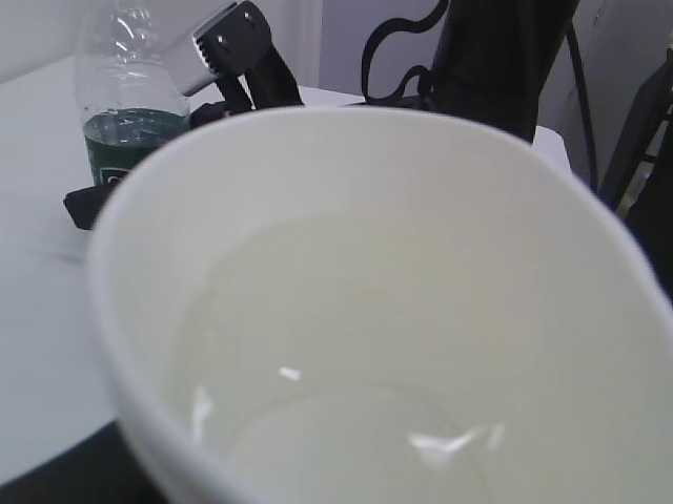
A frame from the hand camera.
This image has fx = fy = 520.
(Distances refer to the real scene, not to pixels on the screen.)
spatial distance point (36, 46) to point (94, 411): 50 centimeters
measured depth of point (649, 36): 122 centimeters
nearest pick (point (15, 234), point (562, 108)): point (15, 234)
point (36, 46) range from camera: 57 centimeters
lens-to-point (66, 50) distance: 62 centimeters
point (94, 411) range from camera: 23 centimeters
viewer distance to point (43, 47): 58 centimeters
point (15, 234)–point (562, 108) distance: 137 centimeters
